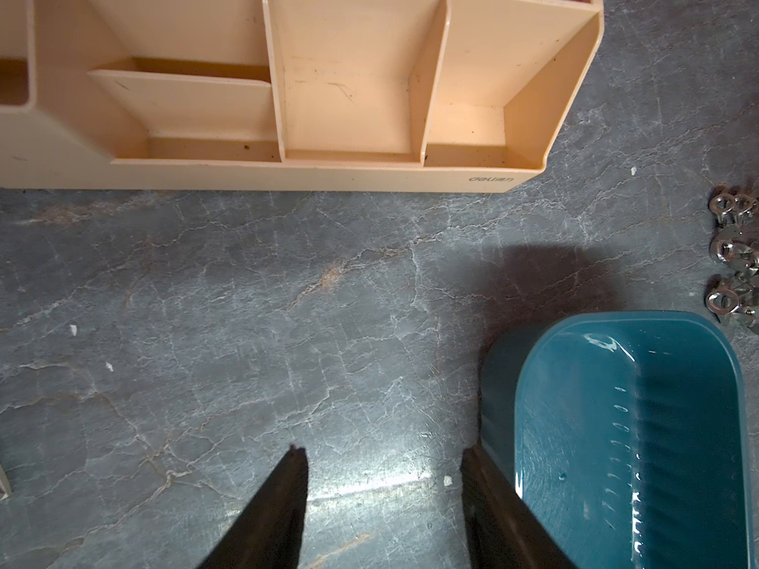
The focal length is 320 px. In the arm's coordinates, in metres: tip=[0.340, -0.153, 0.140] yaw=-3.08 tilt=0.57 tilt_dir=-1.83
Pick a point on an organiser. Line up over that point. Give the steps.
Organiser: pixel (405, 96)
Spot straight below the gripper: (347, 373)
Offset right in the image: about 0.033 m
Offset up in the image: about 0.166 m
Image right, in the arm's axes = (cos(yaw), sin(yaw)) = (cos(-3.08), sin(-3.08)) = (-0.998, -0.062)
Image up, in the arm's axes = (-sin(yaw), cos(yaw)) = (0.062, -0.998)
Move = offset right * image right + offset up * image up = 0.033 * (-0.998, -0.062) + 0.166 * (0.062, -0.998) = (-0.023, -0.168) m
New position = tip + move = (0.340, -0.153) + (-0.023, -0.168) = (0.317, -0.321) m
Length of the move = sqrt((-0.023)^2 + (-0.168)^2) = 0.170 m
Lined up before moving (within 0.02 m)? 0.170 >= 0.02, so no
